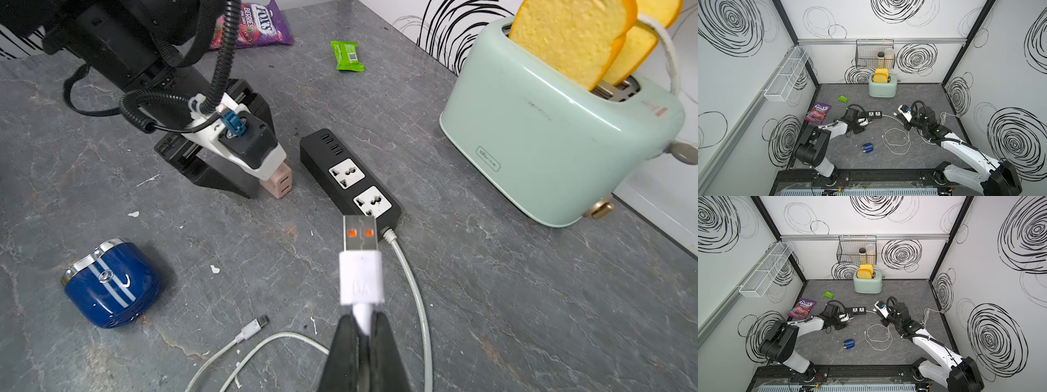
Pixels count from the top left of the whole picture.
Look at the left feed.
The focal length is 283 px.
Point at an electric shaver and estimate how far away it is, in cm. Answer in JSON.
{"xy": [112, 285], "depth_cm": 24.5}
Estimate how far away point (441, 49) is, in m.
0.63
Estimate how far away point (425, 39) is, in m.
0.65
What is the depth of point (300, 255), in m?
0.32
